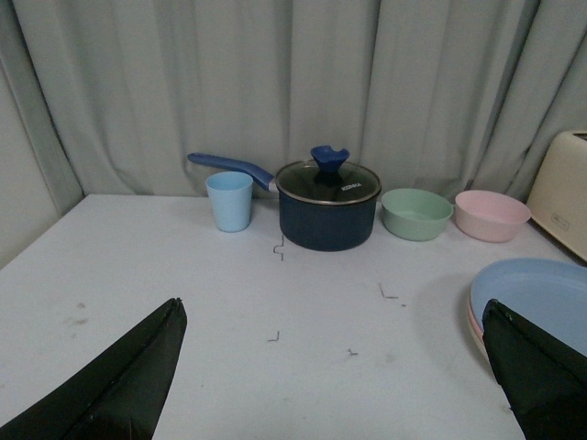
the point at (353, 248) distance from the point at (51, 230) (cm) = 50.8
sensor-to-point at (431, 48) distance (cm) = 53.7
farther from viewpoint the point at (146, 163) vs the point at (226, 82) = point at (146, 163)
